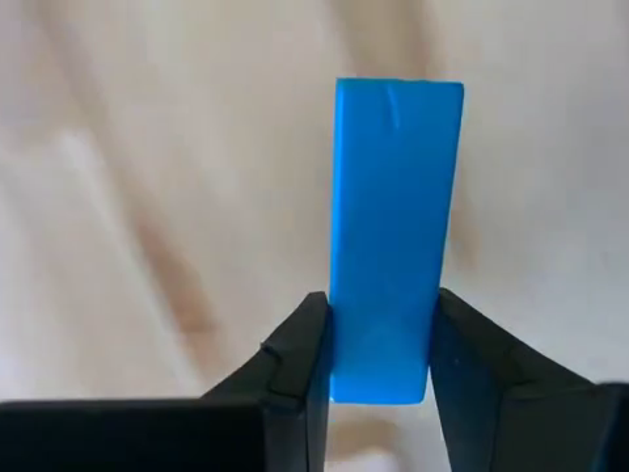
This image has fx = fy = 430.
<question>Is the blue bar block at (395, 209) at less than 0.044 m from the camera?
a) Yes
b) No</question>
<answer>b</answer>
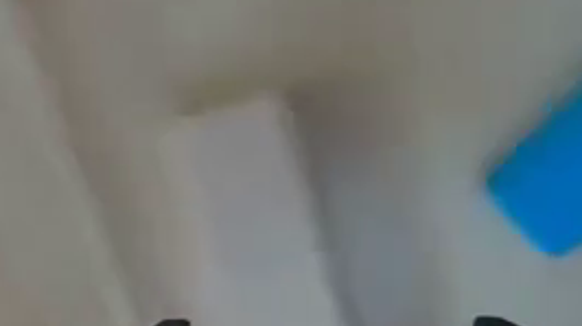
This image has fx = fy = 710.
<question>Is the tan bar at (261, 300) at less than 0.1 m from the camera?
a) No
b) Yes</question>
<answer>a</answer>
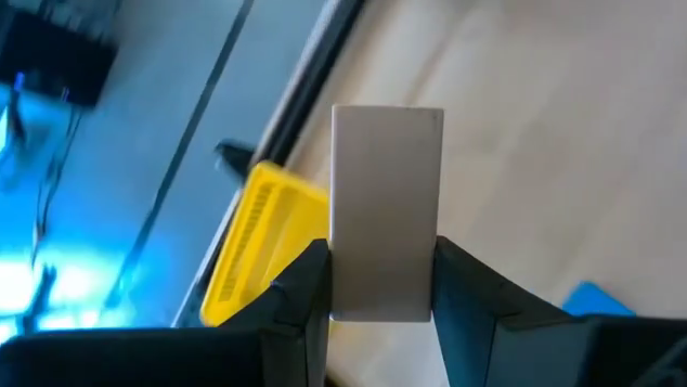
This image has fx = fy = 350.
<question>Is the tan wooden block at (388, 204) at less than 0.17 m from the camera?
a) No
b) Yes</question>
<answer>b</answer>
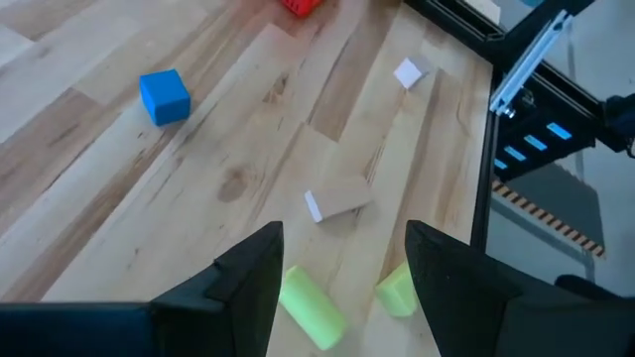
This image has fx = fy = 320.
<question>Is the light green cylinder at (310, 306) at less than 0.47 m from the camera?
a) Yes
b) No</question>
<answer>a</answer>
